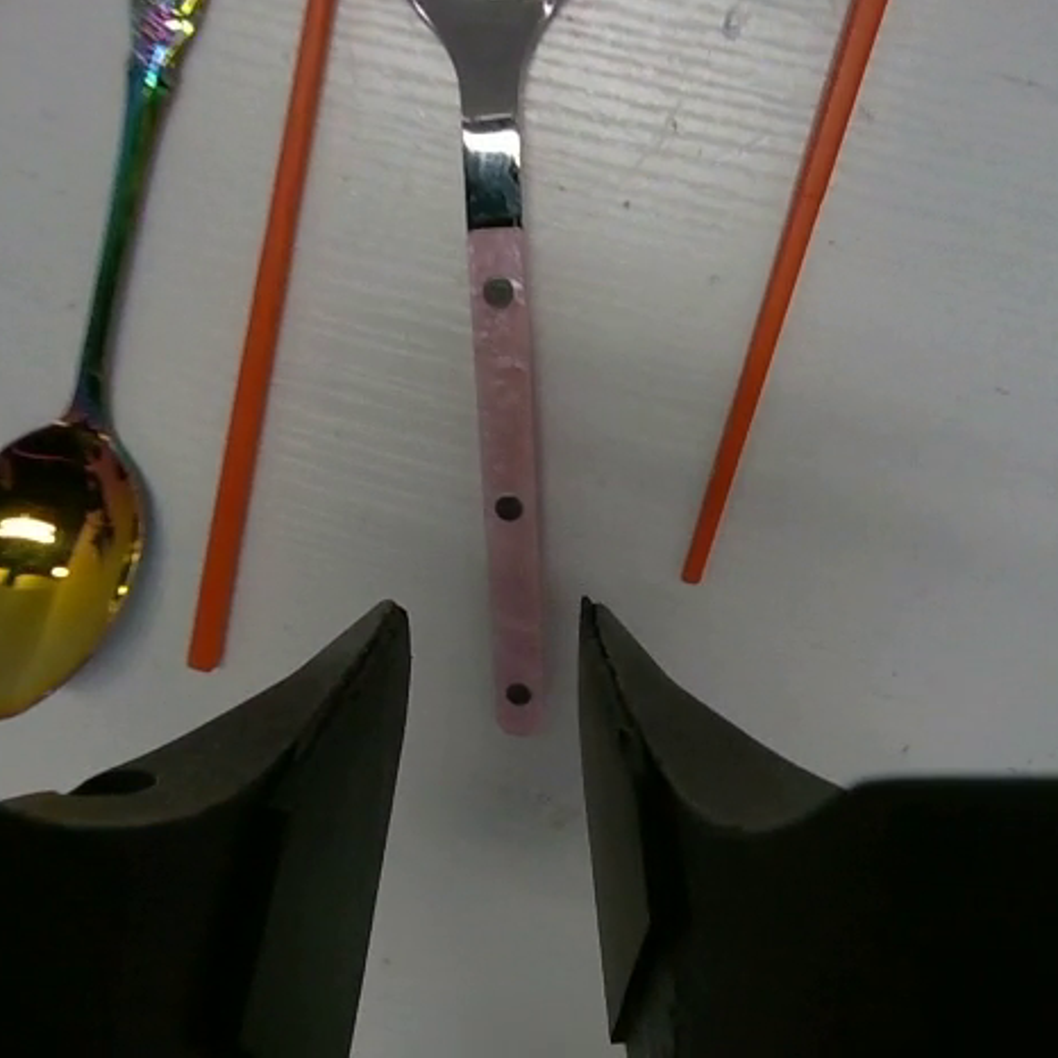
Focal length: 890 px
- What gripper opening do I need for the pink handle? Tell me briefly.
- Roughly 1.2 cm.
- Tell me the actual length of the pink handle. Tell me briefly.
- 11.8 cm or so.
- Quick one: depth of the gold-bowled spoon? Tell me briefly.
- Maybe 18.7 cm.
